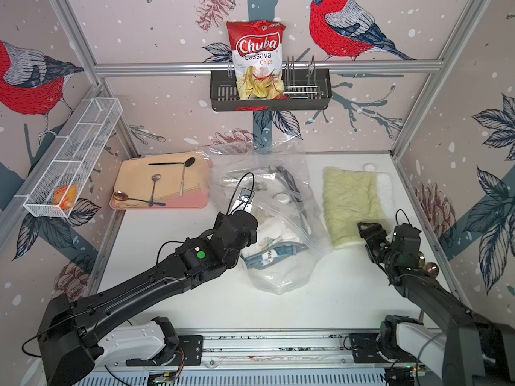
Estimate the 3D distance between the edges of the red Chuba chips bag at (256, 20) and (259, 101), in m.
0.24
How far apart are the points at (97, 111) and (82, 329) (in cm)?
75.3
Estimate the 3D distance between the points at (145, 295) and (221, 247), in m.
0.16
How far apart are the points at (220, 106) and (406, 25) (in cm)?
65.0
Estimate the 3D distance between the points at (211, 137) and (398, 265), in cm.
86.9
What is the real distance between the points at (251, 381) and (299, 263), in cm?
35.0
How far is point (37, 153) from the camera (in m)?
0.73
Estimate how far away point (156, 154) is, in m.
1.26
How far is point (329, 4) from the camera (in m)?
0.84
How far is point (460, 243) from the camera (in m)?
0.91
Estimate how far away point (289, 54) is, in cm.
95.6
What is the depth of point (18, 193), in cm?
64.6
